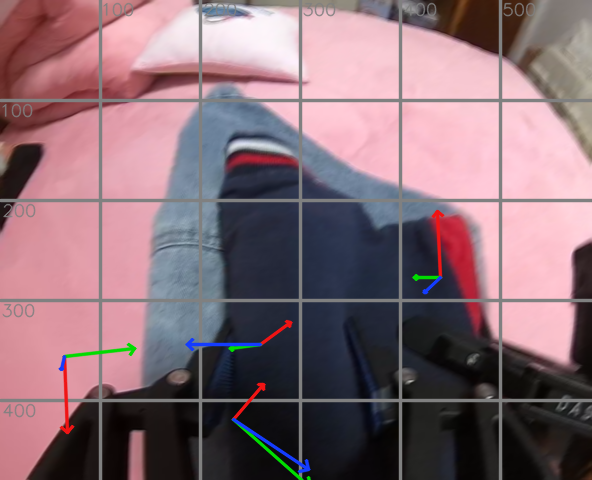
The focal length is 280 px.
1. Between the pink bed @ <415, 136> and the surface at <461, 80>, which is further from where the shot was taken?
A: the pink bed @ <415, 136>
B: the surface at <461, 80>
B: the surface at <461, 80>
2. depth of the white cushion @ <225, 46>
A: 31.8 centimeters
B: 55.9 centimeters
B: 55.9 centimeters
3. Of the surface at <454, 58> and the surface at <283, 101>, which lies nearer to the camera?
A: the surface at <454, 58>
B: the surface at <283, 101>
B: the surface at <283, 101>
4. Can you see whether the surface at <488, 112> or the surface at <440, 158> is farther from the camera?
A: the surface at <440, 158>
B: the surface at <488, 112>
B: the surface at <488, 112>
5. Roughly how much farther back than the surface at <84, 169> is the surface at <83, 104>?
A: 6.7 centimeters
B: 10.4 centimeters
B: 10.4 centimeters
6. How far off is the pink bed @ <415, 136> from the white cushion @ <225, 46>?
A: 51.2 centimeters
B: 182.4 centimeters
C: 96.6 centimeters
A: 51.2 centimeters
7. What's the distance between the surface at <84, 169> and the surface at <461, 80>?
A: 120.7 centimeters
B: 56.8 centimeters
A: 120.7 centimeters
